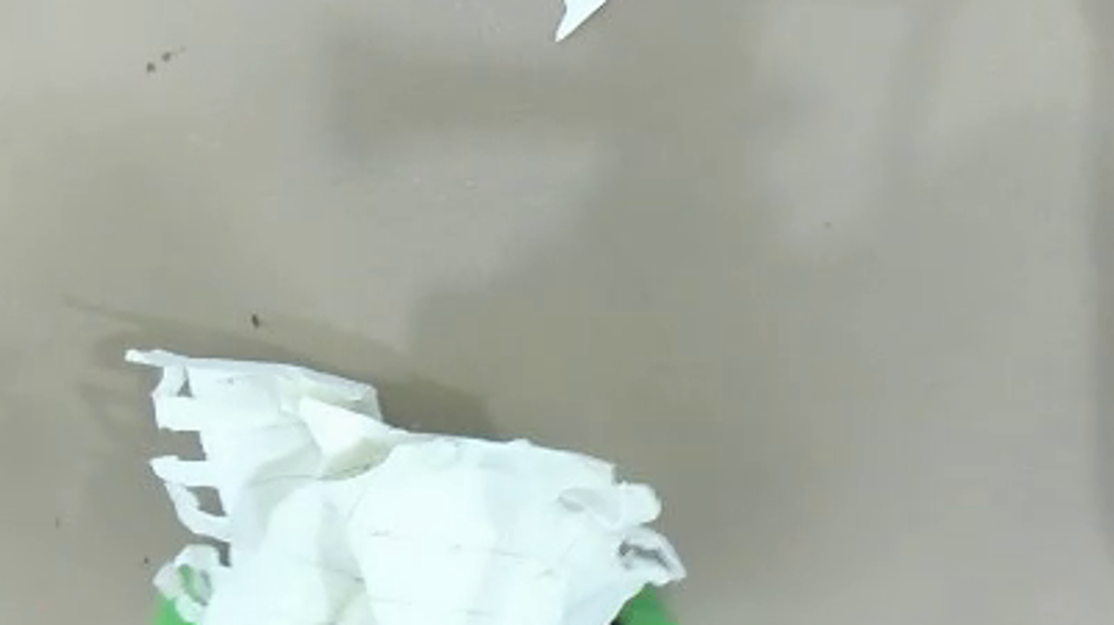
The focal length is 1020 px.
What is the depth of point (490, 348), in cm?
13.5
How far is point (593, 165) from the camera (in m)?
0.126
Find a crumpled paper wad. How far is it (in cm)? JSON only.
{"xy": [401, 623], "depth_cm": 11.7}
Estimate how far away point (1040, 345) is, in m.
0.131
